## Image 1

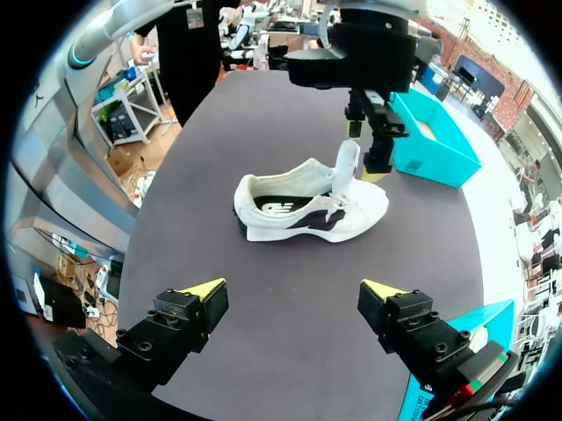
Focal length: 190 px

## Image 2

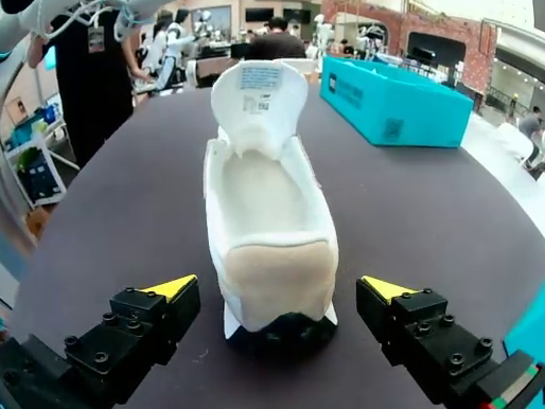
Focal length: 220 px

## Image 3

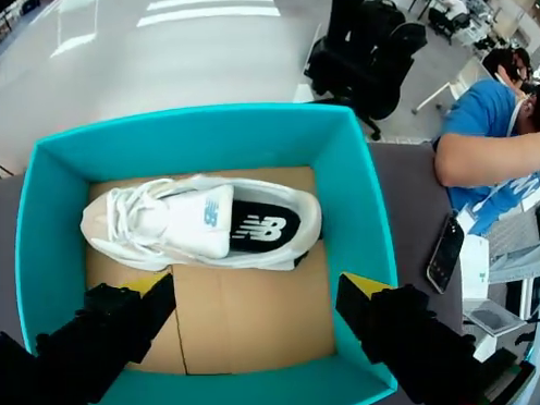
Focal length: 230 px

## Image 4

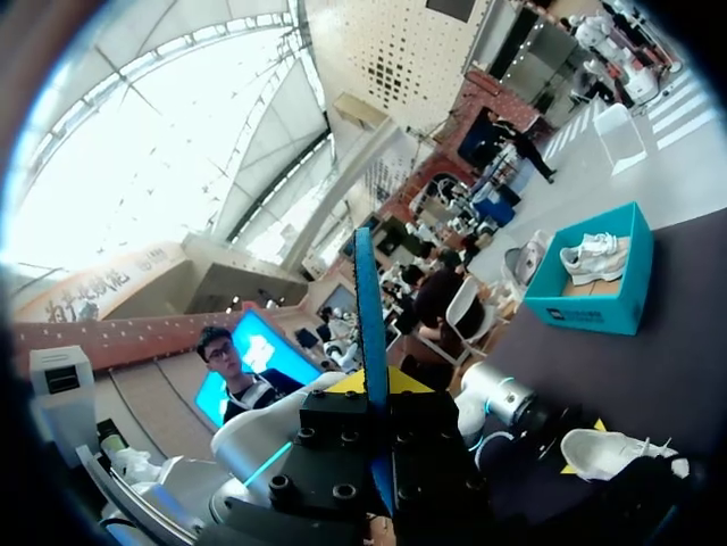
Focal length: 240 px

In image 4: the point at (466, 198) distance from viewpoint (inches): 205.1
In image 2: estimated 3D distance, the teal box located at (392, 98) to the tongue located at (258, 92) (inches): 11.9
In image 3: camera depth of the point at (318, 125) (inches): 9.5
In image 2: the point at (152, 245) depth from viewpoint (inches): 9.2
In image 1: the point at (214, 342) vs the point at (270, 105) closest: point at (214, 342)
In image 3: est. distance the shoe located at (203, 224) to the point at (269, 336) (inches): 7.3
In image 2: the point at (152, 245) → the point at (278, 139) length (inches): 7.3
